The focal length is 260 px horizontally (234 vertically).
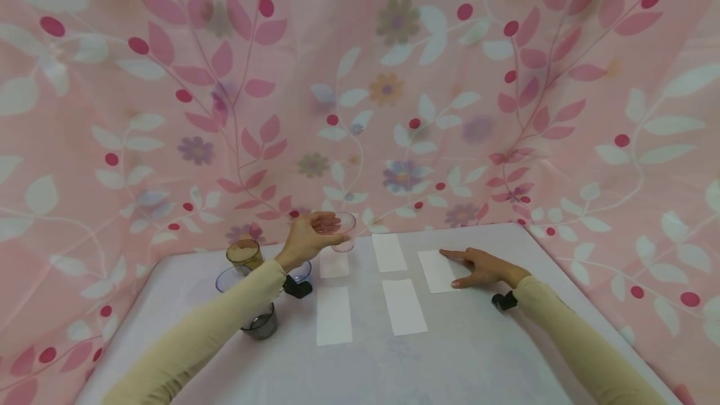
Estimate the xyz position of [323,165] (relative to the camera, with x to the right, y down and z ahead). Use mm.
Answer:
(-88, -93, 589)

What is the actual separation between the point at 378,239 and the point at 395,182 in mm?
191

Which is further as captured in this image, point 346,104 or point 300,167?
point 300,167

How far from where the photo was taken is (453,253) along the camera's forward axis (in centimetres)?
67.5

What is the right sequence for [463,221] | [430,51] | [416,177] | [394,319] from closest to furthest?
[430,51] < [394,319] < [416,177] < [463,221]

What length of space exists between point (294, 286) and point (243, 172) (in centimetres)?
27.0

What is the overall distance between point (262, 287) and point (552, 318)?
1.570ft

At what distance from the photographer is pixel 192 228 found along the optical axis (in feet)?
2.111

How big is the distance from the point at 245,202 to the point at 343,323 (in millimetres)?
366

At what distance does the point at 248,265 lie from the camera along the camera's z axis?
2.054ft

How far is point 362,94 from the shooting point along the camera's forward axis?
1.664 ft

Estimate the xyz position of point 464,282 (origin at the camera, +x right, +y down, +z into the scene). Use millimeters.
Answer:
(231, 200, 595)

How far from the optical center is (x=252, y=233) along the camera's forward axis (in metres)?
0.688

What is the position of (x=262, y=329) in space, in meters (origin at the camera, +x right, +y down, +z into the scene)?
(-0.192, 0.270, 0.506)

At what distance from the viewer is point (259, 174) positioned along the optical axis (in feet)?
1.814

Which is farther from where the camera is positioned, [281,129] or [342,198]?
[342,198]

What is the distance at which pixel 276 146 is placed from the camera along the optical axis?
50.9cm

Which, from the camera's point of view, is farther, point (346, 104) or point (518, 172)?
point (518, 172)

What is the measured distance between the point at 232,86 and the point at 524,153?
2.102 feet

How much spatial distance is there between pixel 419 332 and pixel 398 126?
18.42 inches

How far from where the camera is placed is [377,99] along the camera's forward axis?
1.705ft

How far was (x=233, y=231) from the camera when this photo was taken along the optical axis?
0.672 m

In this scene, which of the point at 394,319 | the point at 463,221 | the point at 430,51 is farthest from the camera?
the point at 463,221
